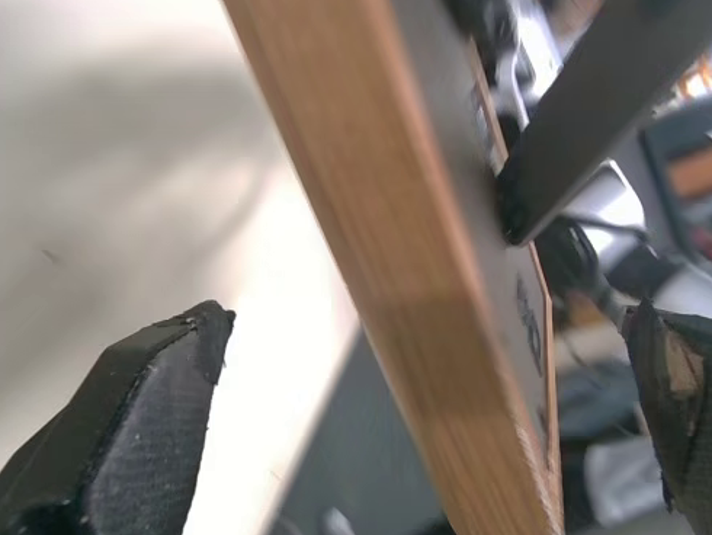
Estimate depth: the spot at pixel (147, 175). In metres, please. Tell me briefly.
0.302m, roughly.
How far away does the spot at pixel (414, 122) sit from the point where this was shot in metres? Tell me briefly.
Somewhere near 0.067m.
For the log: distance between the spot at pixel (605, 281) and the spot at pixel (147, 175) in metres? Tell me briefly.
About 0.283m.
